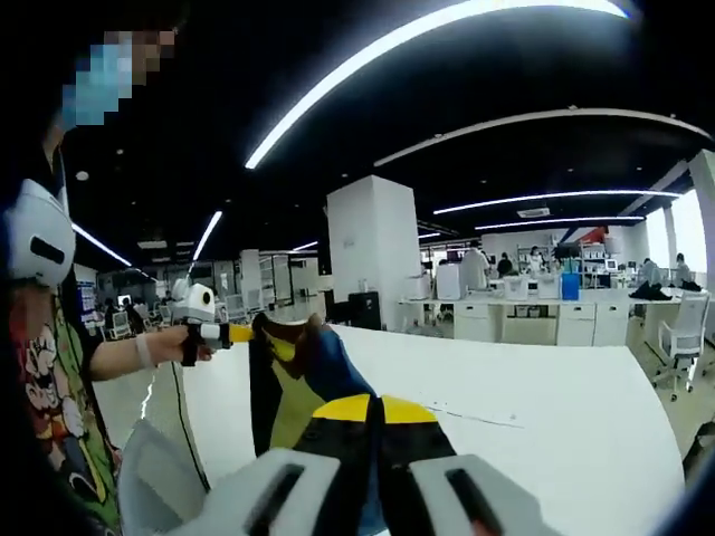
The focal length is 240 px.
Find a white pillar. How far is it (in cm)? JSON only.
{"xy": [374, 251], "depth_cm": 310.8}
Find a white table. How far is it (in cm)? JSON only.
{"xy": [547, 374], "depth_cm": 58.1}
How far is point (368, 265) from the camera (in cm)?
318.5
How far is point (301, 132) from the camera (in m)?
2.182
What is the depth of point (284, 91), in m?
1.482
